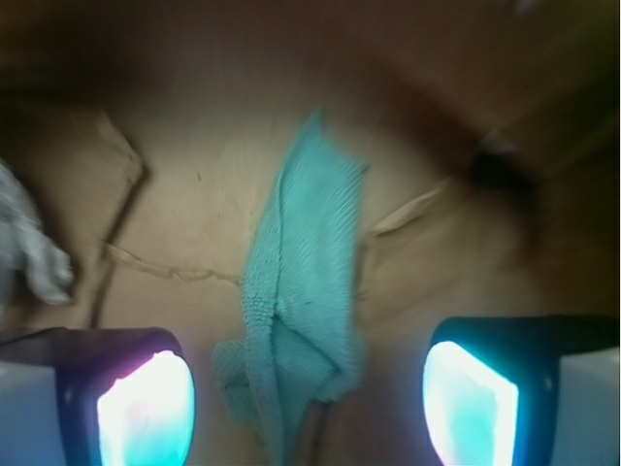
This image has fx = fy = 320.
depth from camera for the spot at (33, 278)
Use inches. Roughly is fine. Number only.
4
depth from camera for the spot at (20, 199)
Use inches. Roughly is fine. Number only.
4
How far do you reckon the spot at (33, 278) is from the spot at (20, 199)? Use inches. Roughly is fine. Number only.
1
